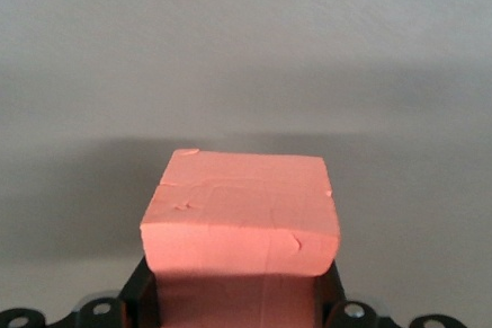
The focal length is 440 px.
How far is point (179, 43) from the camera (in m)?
0.25
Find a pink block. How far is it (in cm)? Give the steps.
Position in the image: (239, 228)
Edge pixels: (148, 260), (324, 270)
Apparent size = sqrt((324 - 148)^2 + (270 - 260)^2) = 176 px
Physical size: about 5.5 cm
Depth = focal length * physical size / apparent size = 440 * 5.5 / 176 = 13.8 cm
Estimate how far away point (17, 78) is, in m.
0.24
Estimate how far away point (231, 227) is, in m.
0.13
